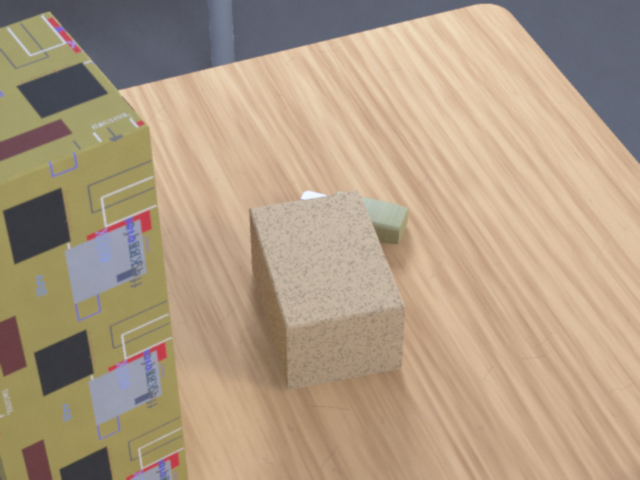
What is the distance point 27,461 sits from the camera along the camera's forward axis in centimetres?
48.9

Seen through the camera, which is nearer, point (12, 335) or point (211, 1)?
point (12, 335)

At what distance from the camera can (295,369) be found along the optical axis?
590mm

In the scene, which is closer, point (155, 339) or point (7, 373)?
point (7, 373)

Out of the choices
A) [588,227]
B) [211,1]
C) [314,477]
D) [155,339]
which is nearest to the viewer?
[155,339]

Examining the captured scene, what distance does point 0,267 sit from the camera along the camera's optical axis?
0.425m

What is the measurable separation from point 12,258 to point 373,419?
0.212m

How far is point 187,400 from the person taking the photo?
23.44 inches

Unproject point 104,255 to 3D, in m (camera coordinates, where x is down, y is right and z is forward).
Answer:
(0.005, -0.069, 0.448)

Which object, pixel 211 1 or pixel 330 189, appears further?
pixel 211 1

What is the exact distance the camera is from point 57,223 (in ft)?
1.403

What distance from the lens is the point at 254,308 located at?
63.4cm

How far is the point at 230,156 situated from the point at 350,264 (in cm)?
13.7

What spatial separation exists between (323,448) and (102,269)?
0.539ft

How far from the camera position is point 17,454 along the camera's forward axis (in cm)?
48.4

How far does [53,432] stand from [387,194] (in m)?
0.254

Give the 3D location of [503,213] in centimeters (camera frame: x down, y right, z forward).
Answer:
(-1.3, 8.9, 67.8)

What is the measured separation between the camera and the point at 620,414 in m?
0.590

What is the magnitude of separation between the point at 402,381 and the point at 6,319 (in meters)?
0.214

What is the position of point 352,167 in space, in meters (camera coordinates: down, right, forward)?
(-0.037, 0.016, 0.703)

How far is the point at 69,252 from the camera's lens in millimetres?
438

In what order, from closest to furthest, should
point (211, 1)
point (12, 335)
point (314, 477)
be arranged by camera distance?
point (12, 335), point (314, 477), point (211, 1)

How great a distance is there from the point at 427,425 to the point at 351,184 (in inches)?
6.05
